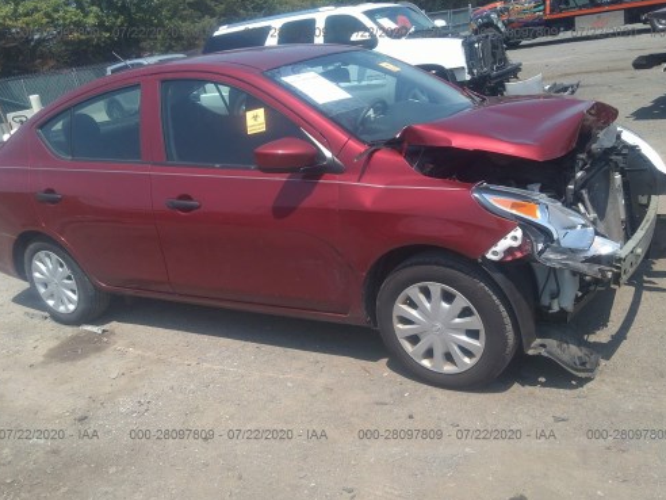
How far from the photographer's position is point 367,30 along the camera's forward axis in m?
13.4

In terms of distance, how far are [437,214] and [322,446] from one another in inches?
50.5

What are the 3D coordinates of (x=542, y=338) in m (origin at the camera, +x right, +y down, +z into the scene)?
(1.07, 0.45, 4.01)

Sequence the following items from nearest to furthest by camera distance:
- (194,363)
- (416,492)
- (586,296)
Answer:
(416,492)
(586,296)
(194,363)

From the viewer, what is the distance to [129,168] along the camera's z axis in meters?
5.05

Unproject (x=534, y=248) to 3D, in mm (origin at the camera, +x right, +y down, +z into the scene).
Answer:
(945, -6, 3703)

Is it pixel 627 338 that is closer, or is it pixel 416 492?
pixel 416 492

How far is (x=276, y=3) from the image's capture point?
44.0m

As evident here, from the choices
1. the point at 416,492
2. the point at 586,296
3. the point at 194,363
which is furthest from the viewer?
the point at 194,363

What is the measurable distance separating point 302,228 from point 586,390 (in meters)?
1.73

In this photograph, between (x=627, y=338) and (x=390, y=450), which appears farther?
(x=627, y=338)

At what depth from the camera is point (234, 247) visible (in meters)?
4.65

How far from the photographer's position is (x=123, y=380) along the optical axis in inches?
195

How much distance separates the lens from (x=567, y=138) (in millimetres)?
4132

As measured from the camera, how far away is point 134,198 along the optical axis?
500 cm

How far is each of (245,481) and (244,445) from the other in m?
0.33

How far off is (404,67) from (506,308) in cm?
217

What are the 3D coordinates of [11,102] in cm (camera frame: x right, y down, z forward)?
(-892, -409, 2228)

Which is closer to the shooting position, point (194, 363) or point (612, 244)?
point (612, 244)

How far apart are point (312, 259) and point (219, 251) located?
650 mm

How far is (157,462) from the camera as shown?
3994 mm

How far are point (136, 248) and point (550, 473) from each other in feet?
9.79

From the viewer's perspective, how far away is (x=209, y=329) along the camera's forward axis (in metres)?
5.55
